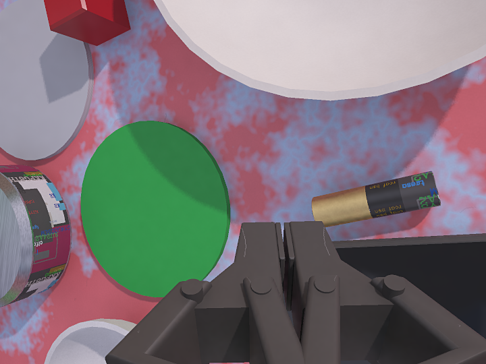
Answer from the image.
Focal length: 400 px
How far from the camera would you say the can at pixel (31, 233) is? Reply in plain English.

The can at pixel (31, 233) has a depth from the camera of 0.221 meters.

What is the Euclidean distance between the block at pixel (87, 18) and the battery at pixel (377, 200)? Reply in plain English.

From the block at pixel (87, 18) to the battery at pixel (377, 200) it is 0.163 meters.

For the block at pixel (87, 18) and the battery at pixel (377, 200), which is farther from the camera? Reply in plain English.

For the block at pixel (87, 18) versus the battery at pixel (377, 200), the deeper object is the block.

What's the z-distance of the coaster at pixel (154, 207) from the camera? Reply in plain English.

The distance between the lens and the coaster at pixel (154, 207) is 0.220 meters.

